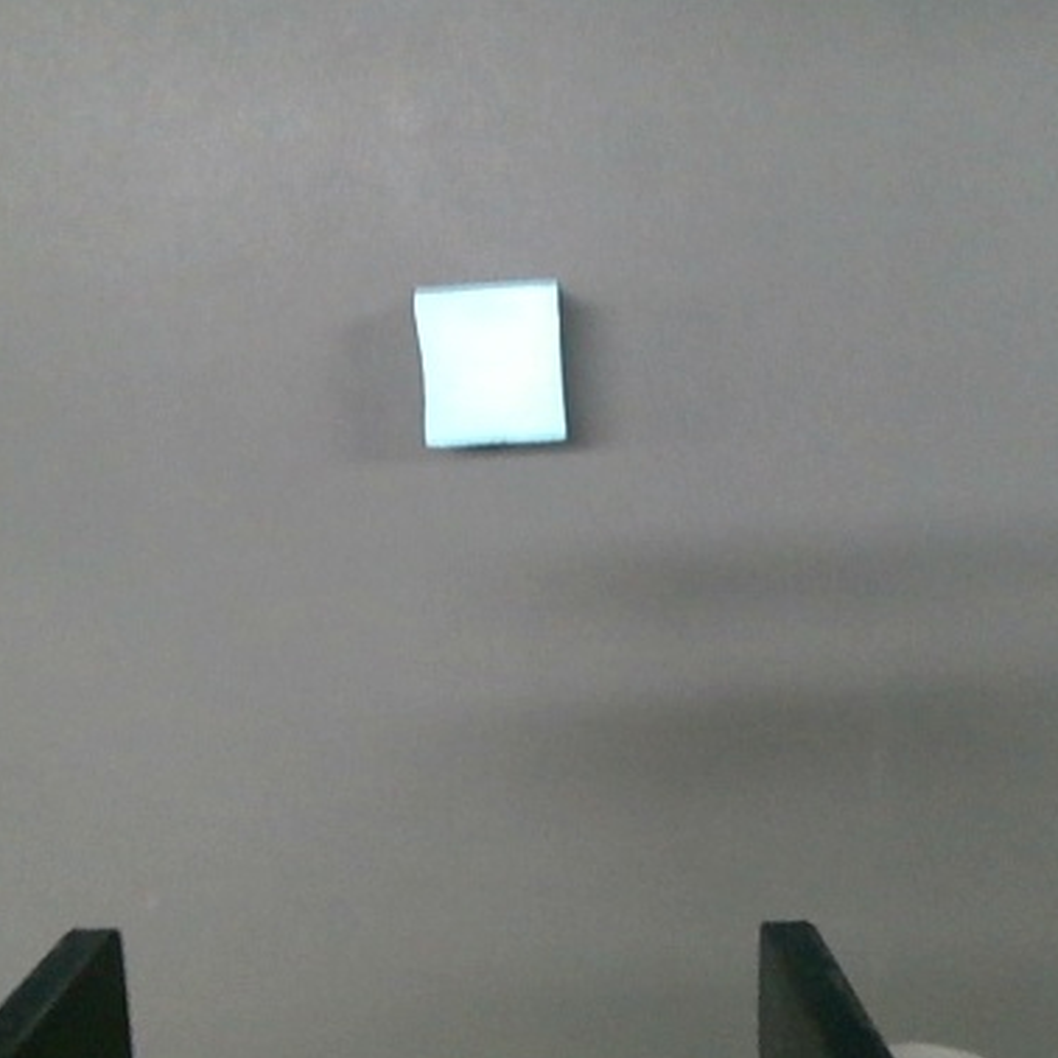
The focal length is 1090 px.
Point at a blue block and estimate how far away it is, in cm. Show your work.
Position in the image: (491, 365)
Opposite edges: (485, 285), (497, 447)
Apparent size = sqrt((497 - 485)^2 + (447 - 285)^2) = 162 px
True size: about 6.6 cm
Distance = focal length * true size / apparent size = 1090 * 6.6 / 162 = 44.4 cm
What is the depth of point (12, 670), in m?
0.542
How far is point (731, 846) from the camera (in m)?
0.551
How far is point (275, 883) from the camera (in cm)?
56.6
